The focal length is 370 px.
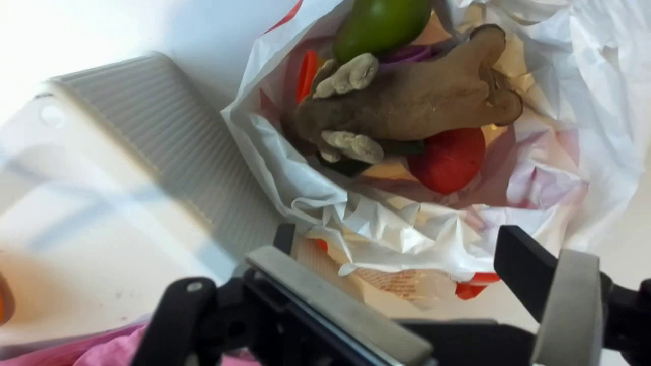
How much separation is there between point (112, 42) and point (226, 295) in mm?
346

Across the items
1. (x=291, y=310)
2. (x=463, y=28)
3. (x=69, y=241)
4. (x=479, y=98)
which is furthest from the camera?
(x=463, y=28)

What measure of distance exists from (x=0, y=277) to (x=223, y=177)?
0.171m

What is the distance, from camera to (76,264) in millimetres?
267

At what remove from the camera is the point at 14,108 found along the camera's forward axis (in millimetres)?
219

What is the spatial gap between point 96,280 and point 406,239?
0.766 feet

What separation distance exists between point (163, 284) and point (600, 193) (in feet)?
1.126

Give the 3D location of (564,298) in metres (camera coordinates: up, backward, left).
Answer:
(-0.029, -0.094, -0.060)

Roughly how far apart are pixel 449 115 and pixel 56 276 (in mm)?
316

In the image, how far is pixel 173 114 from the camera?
306mm

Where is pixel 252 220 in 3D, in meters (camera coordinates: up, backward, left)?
(-0.029, -0.308, 0.062)

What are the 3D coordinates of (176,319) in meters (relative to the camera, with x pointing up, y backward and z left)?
(-0.032, -0.088, 0.035)

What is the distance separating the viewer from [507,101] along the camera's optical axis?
315 mm

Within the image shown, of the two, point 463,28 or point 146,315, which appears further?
point 463,28

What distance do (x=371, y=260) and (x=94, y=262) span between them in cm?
21.0

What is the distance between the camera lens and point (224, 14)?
348 mm

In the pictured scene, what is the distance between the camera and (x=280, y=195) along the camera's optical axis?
314mm

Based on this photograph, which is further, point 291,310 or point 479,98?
point 479,98

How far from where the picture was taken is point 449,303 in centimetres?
45.2

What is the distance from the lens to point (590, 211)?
0.918ft

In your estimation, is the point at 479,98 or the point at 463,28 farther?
the point at 463,28

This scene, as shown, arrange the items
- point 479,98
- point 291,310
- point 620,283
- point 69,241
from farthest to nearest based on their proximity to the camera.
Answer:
point 620,283 → point 479,98 → point 69,241 → point 291,310

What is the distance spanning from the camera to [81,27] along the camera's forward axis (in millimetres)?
348
